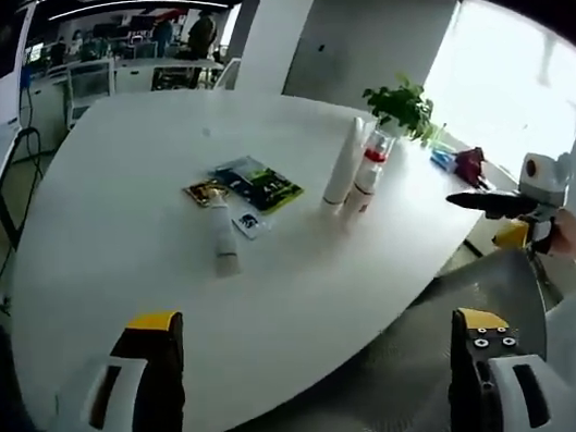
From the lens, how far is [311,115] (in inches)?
38.72

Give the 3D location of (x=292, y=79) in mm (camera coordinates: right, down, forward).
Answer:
(16, -2263, 3375)

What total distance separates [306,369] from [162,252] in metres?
0.219

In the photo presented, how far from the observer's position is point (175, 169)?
41.0 cm

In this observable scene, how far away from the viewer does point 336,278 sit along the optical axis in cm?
30.4

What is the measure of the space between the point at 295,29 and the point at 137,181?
3125 mm

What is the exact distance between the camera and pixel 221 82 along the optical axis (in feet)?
5.496

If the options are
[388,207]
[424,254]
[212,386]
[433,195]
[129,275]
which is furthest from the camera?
[433,195]

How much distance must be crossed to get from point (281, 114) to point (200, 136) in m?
0.428

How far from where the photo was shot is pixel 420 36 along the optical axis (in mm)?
1723

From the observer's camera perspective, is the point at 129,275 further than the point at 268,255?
No

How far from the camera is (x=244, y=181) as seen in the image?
0.425 meters

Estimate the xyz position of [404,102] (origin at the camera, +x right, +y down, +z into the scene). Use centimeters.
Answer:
(53.0, -53.2, 88.0)

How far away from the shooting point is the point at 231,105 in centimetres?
83.2

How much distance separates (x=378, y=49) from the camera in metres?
2.196

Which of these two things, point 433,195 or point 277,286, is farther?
point 433,195

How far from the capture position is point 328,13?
2.512 meters

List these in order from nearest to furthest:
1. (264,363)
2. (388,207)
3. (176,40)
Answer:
(264,363) → (388,207) → (176,40)

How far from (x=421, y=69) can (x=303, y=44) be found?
207.9 cm

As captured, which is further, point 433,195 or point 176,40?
point 176,40

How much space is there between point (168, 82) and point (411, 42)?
3.781m

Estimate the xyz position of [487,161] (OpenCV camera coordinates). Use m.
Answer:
(1.922, -0.529, 1.574)

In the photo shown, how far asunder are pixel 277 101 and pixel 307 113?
184 mm
